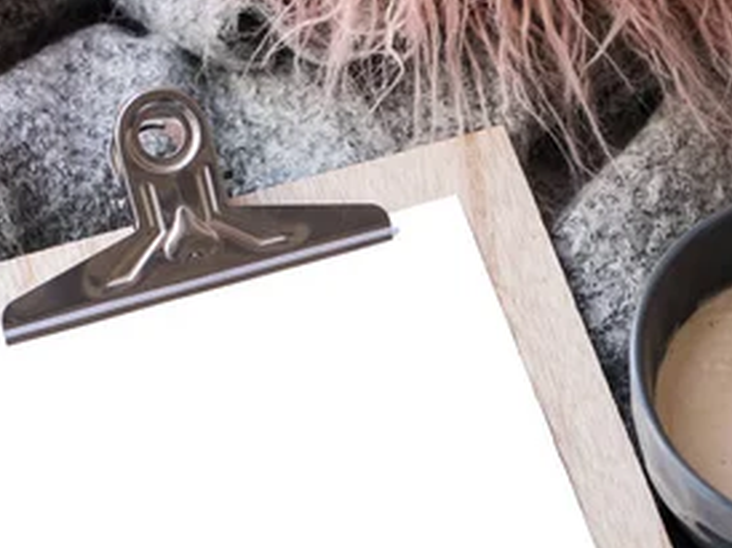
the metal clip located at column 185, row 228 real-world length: 10 centimetres.
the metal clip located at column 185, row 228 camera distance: 72 centimetres.
